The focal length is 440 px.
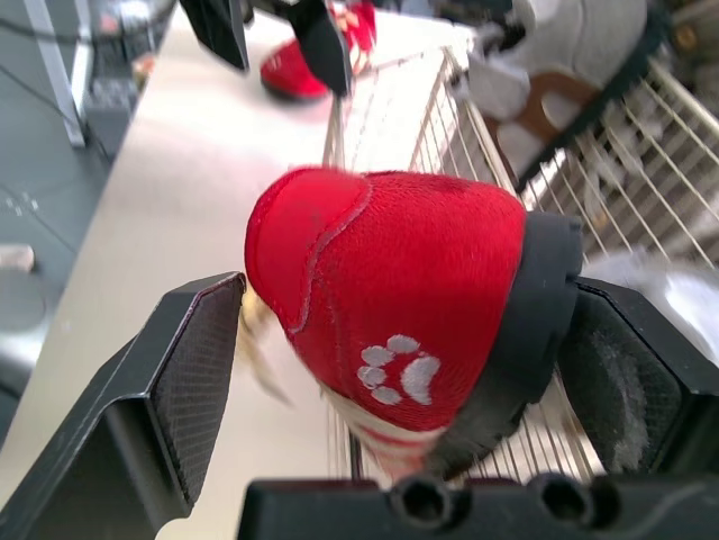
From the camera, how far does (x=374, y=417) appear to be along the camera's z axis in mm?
98

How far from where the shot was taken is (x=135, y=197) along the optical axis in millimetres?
333

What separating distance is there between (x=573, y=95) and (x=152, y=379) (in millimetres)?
206

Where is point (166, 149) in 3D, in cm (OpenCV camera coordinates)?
(-16.2, -9.9, 37.1)

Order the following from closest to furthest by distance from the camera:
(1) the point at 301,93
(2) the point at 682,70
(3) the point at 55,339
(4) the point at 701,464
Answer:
(4) the point at 701,464
(2) the point at 682,70
(3) the point at 55,339
(1) the point at 301,93

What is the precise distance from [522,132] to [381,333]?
0.563ft

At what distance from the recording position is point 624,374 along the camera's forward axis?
2.89 inches

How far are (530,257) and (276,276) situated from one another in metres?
0.049

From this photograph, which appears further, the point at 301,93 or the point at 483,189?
the point at 301,93

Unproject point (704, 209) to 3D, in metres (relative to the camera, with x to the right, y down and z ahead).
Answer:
(0.152, -0.024, 0.188)

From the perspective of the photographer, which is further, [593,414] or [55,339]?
[55,339]

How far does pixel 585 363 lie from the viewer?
0.086 metres

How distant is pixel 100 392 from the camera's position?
6.0 centimetres

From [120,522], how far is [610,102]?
0.756 feet

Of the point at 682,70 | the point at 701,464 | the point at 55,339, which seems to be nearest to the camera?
the point at 701,464

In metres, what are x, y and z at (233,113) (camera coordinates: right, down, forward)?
(-0.118, -0.145, 0.417)

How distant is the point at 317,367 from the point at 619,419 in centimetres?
5.9

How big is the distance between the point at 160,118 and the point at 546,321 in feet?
1.331

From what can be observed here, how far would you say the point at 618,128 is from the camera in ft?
0.718

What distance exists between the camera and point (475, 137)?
22.2 cm

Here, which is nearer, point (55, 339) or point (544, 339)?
point (544, 339)

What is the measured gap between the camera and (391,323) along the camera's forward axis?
81 mm

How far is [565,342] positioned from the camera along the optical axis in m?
0.093
